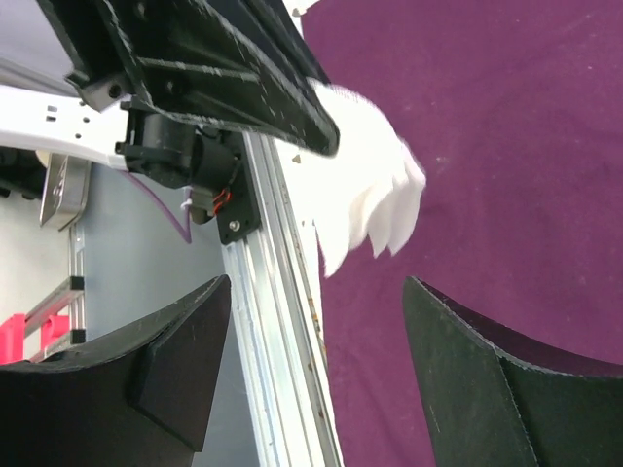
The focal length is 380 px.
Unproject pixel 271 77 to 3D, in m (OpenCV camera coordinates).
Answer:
(-0.016, -0.055, 0.129)

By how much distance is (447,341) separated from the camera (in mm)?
97

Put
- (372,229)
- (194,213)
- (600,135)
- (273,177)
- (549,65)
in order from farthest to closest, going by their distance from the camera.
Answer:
1. (194,213)
2. (273,177)
3. (549,65)
4. (600,135)
5. (372,229)

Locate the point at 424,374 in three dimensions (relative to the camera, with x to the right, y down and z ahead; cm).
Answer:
(3.3, 4.2, 11.9)

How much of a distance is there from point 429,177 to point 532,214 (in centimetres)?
9.2

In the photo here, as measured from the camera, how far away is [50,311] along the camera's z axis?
30.28 inches

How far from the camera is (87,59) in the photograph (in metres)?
0.142

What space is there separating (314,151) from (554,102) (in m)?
0.242

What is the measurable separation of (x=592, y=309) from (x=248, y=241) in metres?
0.357

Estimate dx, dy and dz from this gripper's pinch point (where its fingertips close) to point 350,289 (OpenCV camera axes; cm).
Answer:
(3.2, 3.1, 22.8)

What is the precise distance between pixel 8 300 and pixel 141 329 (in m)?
2.181

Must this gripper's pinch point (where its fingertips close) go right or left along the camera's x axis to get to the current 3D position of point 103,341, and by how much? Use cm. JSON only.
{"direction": "left", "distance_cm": 4.6}

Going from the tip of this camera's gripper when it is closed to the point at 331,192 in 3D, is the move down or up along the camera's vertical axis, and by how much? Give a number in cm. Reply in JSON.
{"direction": "up", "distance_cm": 3.6}

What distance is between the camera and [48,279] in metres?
1.877

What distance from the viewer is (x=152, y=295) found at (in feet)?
1.925

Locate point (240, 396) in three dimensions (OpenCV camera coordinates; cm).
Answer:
(-9.3, 18.6, 45.2)

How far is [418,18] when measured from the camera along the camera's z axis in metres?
0.374

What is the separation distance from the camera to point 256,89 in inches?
5.41

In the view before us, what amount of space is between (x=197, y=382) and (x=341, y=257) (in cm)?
6.9

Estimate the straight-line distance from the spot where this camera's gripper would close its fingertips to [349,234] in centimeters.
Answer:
2.5

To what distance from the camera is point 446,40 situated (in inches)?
13.86

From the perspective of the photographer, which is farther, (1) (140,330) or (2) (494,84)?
(2) (494,84)

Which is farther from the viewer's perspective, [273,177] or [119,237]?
[119,237]

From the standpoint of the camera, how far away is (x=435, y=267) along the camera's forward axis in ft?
1.079

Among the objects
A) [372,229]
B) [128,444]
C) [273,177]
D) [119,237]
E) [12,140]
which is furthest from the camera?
[119,237]

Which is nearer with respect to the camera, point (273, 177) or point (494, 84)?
point (494, 84)

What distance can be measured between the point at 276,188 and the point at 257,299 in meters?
0.136
